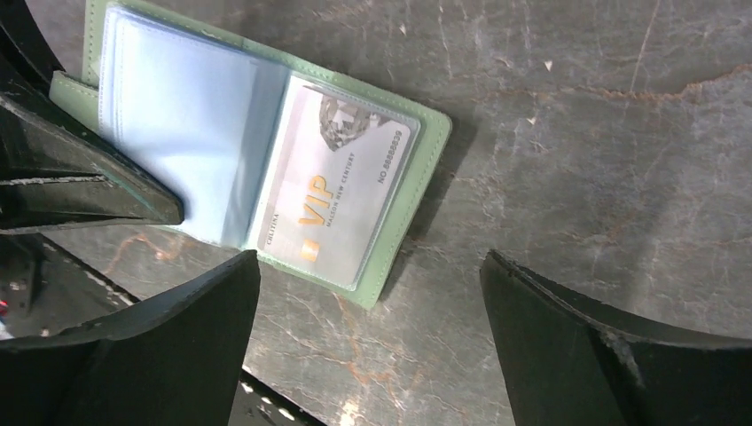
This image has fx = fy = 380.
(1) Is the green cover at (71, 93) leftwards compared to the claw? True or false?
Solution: True.
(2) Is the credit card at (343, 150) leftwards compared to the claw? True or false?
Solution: True.
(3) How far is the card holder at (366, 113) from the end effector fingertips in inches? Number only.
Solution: 2.5
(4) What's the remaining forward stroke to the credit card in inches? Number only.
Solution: 1.9
